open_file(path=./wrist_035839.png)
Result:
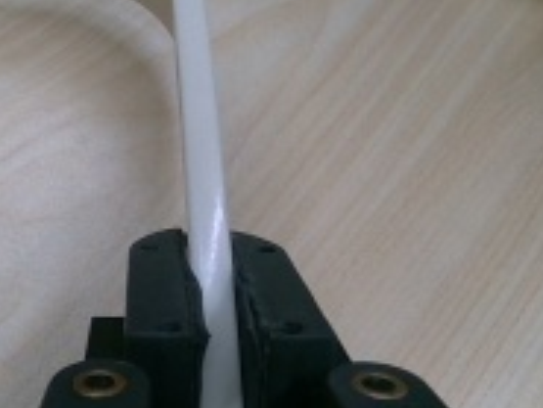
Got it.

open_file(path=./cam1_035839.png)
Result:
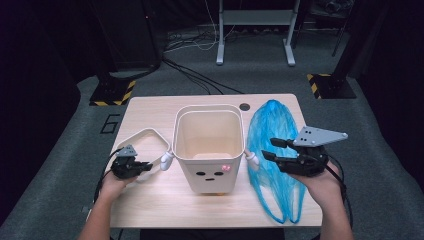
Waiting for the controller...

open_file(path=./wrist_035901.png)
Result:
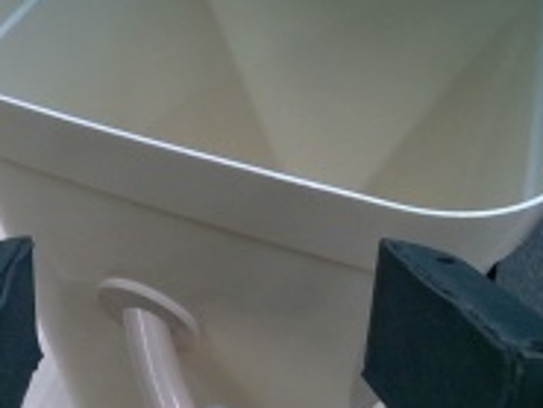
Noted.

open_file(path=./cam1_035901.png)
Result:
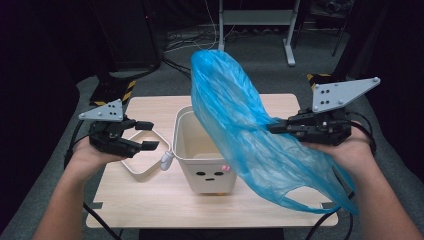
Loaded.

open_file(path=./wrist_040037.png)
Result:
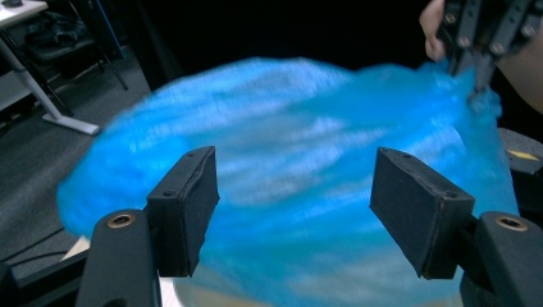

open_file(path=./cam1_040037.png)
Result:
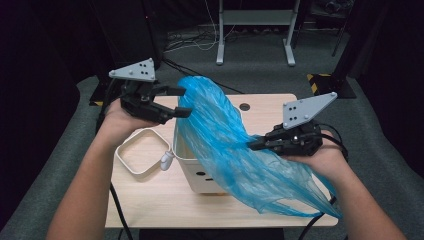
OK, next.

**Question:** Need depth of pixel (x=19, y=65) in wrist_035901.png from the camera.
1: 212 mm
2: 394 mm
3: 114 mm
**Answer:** 1: 212 mm

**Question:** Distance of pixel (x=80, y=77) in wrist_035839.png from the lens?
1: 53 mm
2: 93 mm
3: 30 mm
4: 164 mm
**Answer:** 4: 164 mm

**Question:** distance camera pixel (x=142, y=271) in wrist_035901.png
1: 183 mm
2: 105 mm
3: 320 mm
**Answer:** 1: 183 mm

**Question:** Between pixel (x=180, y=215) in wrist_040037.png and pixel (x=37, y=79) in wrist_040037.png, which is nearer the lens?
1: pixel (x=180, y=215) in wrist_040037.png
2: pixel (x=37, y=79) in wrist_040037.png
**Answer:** 1: pixel (x=180, y=215) in wrist_040037.png

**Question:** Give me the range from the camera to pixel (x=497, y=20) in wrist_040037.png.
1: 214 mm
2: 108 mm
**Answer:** 1: 214 mm

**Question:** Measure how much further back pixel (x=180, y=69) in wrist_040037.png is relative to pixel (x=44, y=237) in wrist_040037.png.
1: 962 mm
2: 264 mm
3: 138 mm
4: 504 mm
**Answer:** 4: 504 mm

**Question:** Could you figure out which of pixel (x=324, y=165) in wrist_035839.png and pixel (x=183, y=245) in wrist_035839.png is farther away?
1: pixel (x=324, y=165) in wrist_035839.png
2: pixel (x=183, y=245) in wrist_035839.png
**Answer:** 1: pixel (x=324, y=165) in wrist_035839.png

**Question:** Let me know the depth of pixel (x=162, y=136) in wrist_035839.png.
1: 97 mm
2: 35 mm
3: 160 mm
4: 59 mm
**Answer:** 3: 160 mm

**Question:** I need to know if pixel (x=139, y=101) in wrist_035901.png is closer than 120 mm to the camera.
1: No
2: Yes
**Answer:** 1: No

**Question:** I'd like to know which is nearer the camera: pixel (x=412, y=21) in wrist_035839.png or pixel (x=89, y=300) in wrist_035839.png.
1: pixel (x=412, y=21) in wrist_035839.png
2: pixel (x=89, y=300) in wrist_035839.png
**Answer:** 2: pixel (x=89, y=300) in wrist_035839.png

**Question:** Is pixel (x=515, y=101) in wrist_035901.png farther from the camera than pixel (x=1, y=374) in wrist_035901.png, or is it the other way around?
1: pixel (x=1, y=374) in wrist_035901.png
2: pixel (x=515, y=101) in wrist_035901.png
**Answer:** 2: pixel (x=515, y=101) in wrist_035901.png

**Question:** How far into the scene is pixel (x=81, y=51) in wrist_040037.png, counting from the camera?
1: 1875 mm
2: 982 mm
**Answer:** 1: 1875 mm

